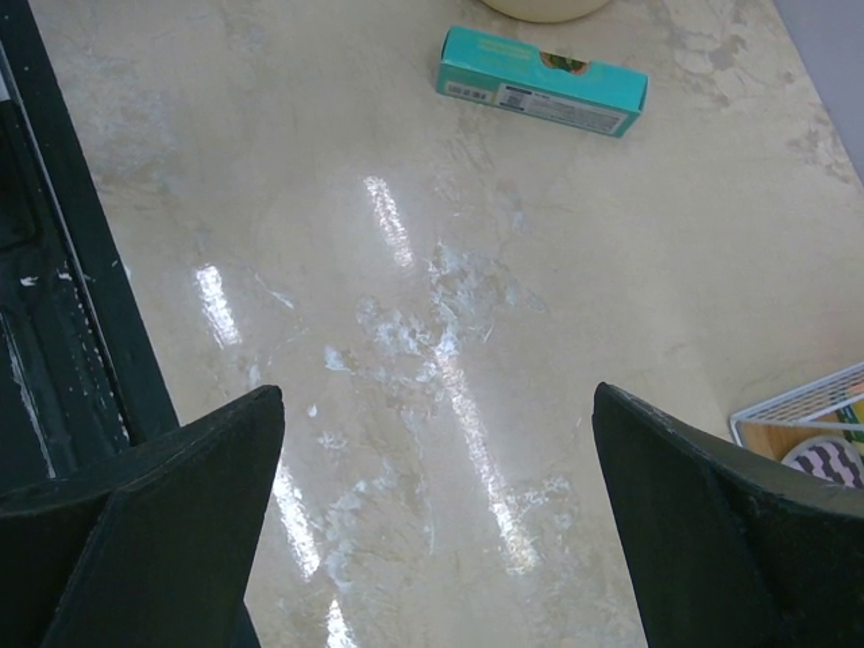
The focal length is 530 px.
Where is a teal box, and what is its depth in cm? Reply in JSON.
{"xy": [488, 68], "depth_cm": 46.5}
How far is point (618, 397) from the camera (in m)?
0.13
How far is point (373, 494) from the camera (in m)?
0.46
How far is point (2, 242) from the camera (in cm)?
44.8
